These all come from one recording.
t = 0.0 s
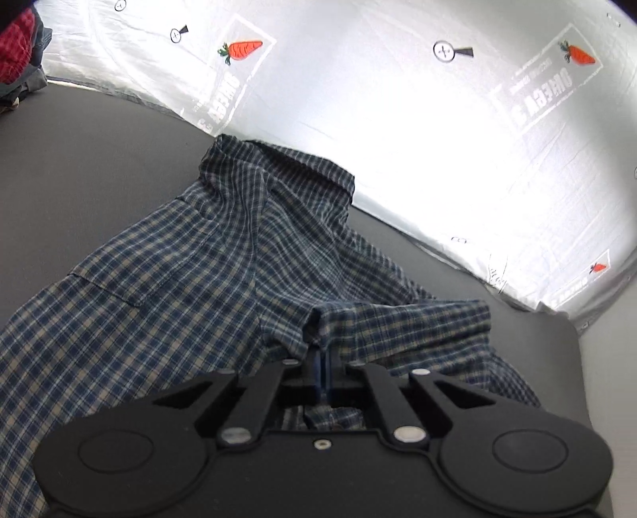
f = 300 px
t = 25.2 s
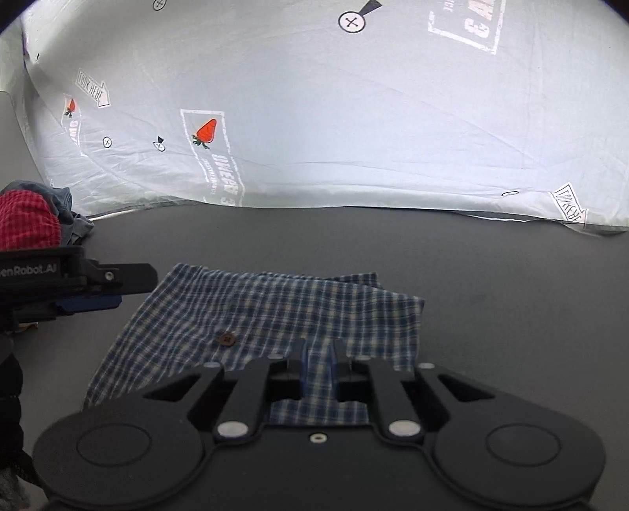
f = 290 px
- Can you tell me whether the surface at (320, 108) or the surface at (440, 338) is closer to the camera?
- The surface at (440, 338)
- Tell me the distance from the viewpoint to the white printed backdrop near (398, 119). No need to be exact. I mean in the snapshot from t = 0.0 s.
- About 361 millimeters
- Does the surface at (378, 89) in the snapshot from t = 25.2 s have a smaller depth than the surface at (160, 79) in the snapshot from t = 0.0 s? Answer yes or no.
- Yes
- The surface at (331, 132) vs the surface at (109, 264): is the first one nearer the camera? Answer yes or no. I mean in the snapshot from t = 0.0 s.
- No
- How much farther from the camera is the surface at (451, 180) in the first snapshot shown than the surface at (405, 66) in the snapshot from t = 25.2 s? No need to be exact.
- 156 millimeters
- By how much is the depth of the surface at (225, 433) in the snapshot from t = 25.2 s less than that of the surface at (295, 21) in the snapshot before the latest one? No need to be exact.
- 232 millimeters
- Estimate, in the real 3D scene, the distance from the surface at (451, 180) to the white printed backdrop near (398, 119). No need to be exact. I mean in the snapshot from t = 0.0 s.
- About 126 millimeters
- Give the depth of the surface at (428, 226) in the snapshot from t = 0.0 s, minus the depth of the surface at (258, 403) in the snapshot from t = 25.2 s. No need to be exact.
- 409 millimeters
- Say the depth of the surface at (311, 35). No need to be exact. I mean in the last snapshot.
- About 251 millimeters
